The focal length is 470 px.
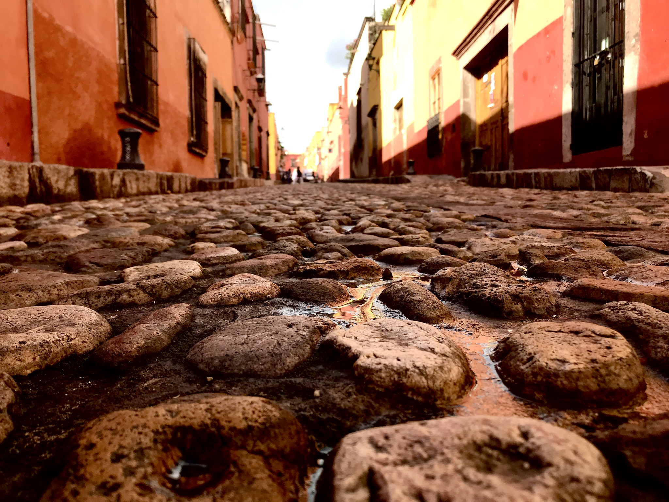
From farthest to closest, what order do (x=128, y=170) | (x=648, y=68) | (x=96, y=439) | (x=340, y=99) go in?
(x=340, y=99) > (x=128, y=170) > (x=648, y=68) > (x=96, y=439)

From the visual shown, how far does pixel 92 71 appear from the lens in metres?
4.62

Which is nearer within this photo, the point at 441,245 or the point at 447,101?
the point at 441,245

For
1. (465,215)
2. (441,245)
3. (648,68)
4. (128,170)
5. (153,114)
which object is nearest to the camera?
(441,245)

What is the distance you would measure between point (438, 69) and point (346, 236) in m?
9.70

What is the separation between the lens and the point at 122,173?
183 inches

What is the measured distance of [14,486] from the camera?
0.54 m

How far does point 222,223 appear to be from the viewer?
277 centimetres

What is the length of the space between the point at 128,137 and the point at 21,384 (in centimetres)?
478

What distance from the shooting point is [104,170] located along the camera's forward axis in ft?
14.3

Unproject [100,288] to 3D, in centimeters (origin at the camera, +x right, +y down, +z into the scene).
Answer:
(-64, 10, 129)

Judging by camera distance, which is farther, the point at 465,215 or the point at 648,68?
the point at 648,68

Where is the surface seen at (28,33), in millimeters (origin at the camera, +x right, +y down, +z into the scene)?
(-2369, -1685, 3623)

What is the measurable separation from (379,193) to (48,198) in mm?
3796

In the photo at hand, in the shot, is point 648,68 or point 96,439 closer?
point 96,439

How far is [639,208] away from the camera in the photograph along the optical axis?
294cm

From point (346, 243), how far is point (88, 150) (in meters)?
3.68

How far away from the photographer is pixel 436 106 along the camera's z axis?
11141mm

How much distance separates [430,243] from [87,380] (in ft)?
5.00

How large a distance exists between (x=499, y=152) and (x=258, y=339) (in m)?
7.80

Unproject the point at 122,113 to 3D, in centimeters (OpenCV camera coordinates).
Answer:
(-238, -155, 525)

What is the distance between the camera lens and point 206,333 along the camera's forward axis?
1021mm

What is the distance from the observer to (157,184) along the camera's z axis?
5.54 m
